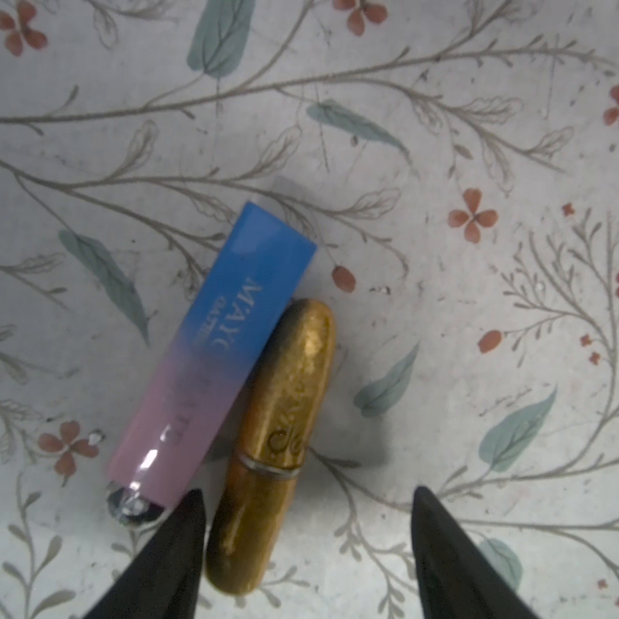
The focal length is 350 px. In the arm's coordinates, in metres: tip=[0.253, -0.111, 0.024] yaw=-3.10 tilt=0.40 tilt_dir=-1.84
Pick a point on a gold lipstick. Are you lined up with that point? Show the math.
Gold lipstick: pixel (274, 450)
Going straight down, the gripper lands at: (300, 482)
Offset right in the image: about -0.008 m
Offset up in the image: about 0.018 m
Image right, in the arm's axes = (cos(yaw), sin(yaw)) = (cos(-3.10), sin(-3.10)) = (-0.999, -0.042)
Image up, in the arm's axes = (-sin(yaw), cos(yaw)) = (0.042, -0.999)
Move = offset right * image right + offset up * image up = -0.008 * (-0.999, -0.042) + 0.018 * (0.042, -0.999) = (0.009, -0.018) m
New position = tip + move = (0.253, -0.111) + (0.009, -0.018) = (0.262, -0.129) m
Distance to move = sqrt(0.009^2 + (-0.018)^2) = 0.02012 m
Lined up (within 0.02 m)? 0.02012 >= 0.02, so no
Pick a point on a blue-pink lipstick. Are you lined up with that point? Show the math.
Blue-pink lipstick: pixel (217, 343)
Going straight down, the gripper lands at: (300, 482)
Offset right in the image: about -0.021 m
Offset up in the image: about 0.044 m
Image right, in the arm's axes = (cos(yaw), sin(yaw)) = (cos(-3.10), sin(-3.10)) = (-0.999, -0.042)
Image up, in the arm's axes = (-sin(yaw), cos(yaw)) = (0.042, -0.999)
Move = offset right * image right + offset up * image up = -0.021 * (-0.999, -0.042) + 0.044 * (0.042, -0.999) = (0.023, -0.043) m
New position = tip + move = (0.253, -0.111) + (0.023, -0.043) = (0.276, -0.154) m
Distance to move = sqrt(0.023^2 + (-0.043)^2) = 0.049 m
Lined up (within 0.02 m)? 0.049 >= 0.02, so no
